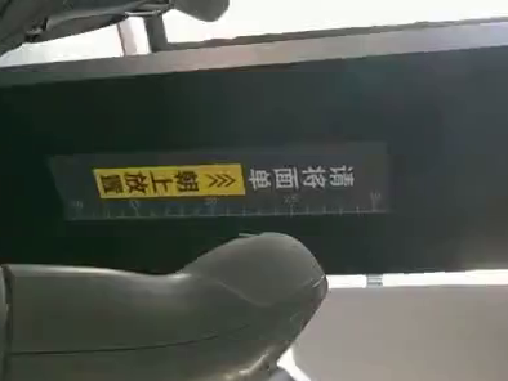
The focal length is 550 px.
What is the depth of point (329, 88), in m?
0.280
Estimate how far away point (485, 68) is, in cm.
26.7
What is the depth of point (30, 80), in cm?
30.4
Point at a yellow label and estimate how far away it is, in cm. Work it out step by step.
Position in the image: (175, 180)
Endpoints: (97, 183), (243, 179)
Span in the image = √((243 − 97)² + (183 − 179)²) = 146 px
True span ≈ 8.7 cm
Distance from the camera = focal length × true span / span in the image = 550 × 8.7 / 146 = 32.8 cm
